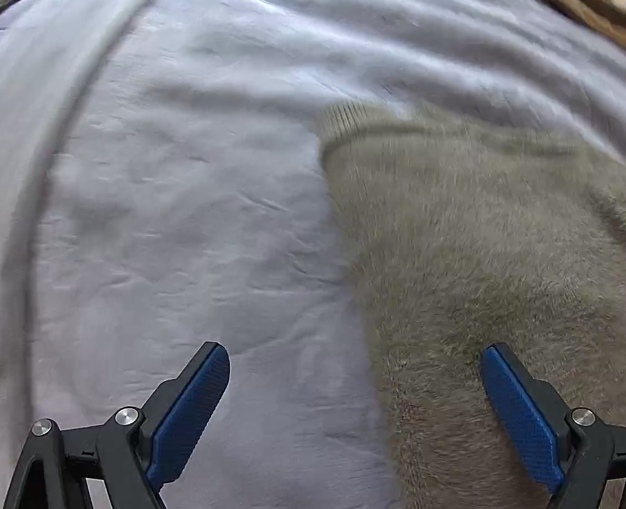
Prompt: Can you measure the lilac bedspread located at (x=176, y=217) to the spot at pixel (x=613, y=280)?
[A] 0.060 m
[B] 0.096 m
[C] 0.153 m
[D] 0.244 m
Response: [D] 0.244 m

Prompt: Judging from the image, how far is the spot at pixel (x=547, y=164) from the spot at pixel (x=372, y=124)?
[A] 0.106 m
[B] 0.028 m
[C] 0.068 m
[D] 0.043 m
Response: [A] 0.106 m

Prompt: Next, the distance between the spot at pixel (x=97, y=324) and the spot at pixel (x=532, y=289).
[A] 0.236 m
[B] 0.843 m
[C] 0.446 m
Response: [A] 0.236 m

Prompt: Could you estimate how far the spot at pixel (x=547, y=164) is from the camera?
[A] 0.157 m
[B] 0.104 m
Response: [A] 0.157 m

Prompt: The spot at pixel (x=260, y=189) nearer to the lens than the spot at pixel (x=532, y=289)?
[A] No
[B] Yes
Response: [A] No

